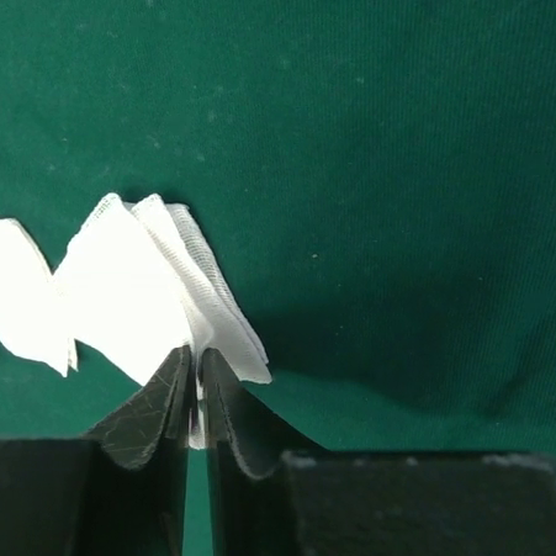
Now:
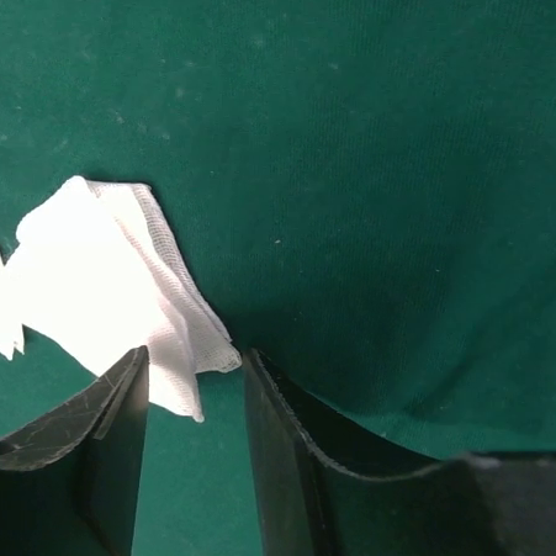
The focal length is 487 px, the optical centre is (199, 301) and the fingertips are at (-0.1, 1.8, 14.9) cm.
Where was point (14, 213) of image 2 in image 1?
[63, 238]
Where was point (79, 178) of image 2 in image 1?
[116, 197]
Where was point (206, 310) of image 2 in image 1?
[244, 324]
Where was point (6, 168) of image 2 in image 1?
[55, 196]
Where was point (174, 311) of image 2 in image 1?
[215, 327]
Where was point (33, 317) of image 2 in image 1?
[83, 330]
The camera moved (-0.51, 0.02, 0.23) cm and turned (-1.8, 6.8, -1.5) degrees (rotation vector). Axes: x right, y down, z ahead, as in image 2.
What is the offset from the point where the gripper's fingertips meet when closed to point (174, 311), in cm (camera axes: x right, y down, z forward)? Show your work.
Match in image 1: (215, 327)
Lens distortion: small
Corrected for the turn = (215, 327) rotated by (1.8, -6.8, 1.5) degrees = (157, 311)
Parallax in x = 157 - 174 = -17 px
Pixels from centre = 157 - 199 = -42 px
Depth = (focal length * move right - pixels from centre * move ahead) / parallax = (487 * (-0.51) - (-42) * 0.23) / (-17) = (-248.37 - (-9.66)) / (-17) = -238.71 / (-17) = 14.0 cm
Right of the camera = (x - centre x) * depth / focal length = (174 - 199) * 14.0 / 487 = -0.7 cm
Down from the camera = (y - centre y) * depth / focal length = (311 - 301) * 14.0 / 487 = 0.3 cm
Offset = (right, down, depth) - fingertips = (-0.7, 0.3, 14.0) - (-0.1, 1.8, 14.9) = (-0.6, -1.5, -0.9) cm
Would the fingertips close on that exact spot? maybe
